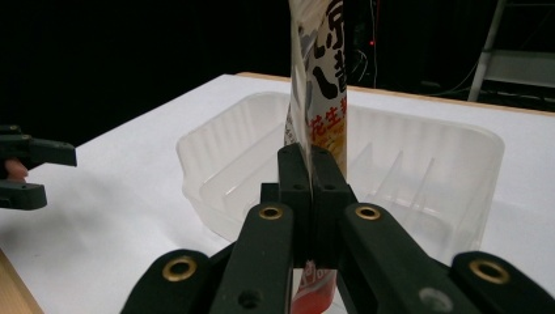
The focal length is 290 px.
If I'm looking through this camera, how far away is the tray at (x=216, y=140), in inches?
11.4
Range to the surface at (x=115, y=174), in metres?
0.392
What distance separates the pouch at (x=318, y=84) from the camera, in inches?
3.8
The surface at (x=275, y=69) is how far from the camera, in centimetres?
155.1
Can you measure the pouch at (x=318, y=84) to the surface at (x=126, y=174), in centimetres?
37.0
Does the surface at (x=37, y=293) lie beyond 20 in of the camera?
No
